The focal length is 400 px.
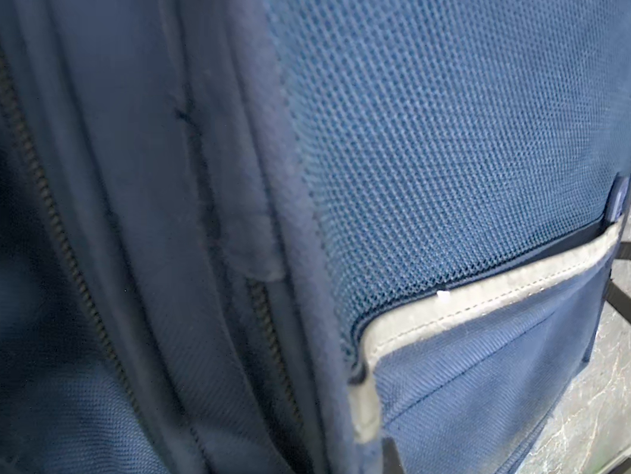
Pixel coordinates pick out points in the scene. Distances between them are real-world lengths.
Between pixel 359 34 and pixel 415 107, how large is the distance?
1.8 centimetres

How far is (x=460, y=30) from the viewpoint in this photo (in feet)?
0.251

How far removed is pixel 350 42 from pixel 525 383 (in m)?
0.144

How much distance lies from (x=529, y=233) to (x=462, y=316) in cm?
3.8

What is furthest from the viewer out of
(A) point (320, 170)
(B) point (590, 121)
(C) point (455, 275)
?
(B) point (590, 121)

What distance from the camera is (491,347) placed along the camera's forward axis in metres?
0.125

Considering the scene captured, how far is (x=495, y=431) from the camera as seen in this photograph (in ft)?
0.471

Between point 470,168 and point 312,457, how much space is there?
0.219 feet

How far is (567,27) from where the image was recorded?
0.098 metres

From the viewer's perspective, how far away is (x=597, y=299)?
0.164 meters

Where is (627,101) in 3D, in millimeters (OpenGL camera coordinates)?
(113, 46, -132)

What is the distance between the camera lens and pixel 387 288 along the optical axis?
83 millimetres

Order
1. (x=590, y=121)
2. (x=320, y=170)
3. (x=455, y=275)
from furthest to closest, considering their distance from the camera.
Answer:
1. (x=590, y=121)
2. (x=455, y=275)
3. (x=320, y=170)

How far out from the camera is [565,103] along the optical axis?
0.110 meters

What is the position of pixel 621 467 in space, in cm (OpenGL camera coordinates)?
(36.6, -25.7, -43.2)

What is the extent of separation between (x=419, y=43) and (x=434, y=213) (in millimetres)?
33

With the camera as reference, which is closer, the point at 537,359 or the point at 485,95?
the point at 485,95

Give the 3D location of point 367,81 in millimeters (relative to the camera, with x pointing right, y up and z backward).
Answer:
(9, 24, -66)

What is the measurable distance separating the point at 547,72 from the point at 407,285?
0.067 m

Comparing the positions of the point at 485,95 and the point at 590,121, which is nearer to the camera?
the point at 485,95

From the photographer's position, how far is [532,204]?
0.372 feet

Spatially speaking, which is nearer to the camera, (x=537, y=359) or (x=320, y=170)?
(x=320, y=170)

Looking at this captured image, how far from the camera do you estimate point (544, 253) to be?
4.90 inches
